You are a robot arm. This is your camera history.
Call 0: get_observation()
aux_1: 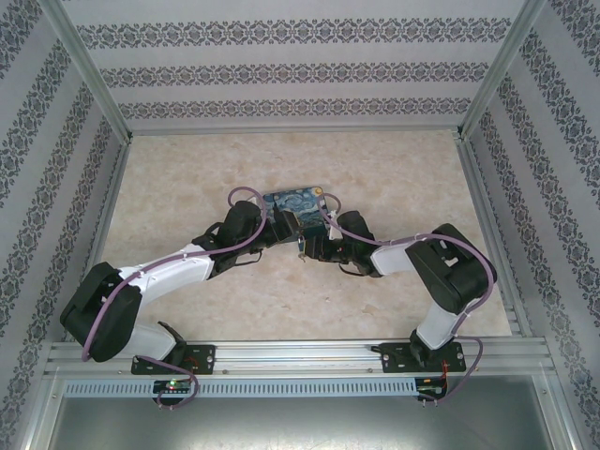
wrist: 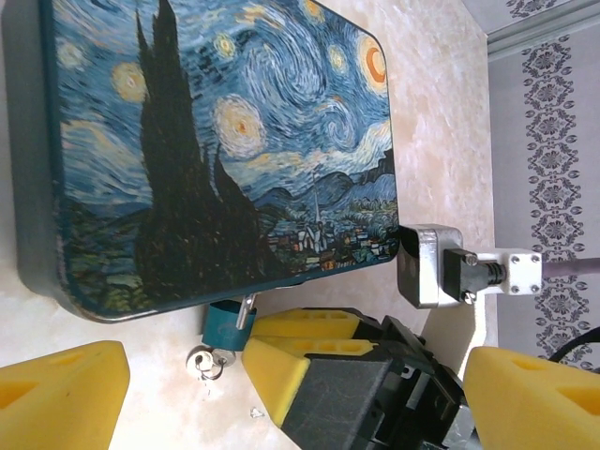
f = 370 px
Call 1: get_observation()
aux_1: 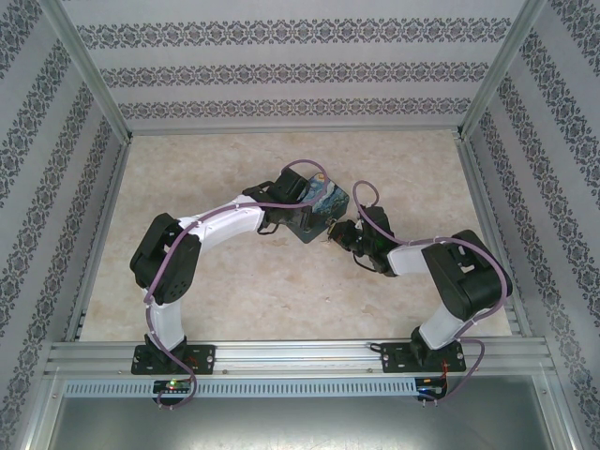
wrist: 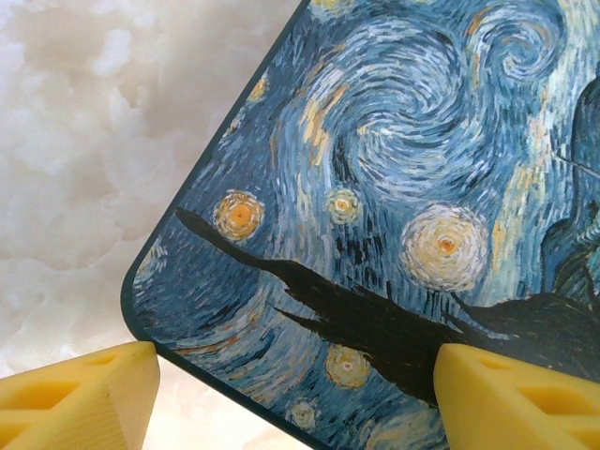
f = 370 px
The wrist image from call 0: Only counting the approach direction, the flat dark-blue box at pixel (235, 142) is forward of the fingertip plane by 65 mm.
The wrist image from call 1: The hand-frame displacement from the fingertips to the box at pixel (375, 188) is 23 mm right, 35 mm up and 32 mm forward.
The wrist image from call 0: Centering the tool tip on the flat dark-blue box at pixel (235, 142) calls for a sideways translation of 22 mm left.
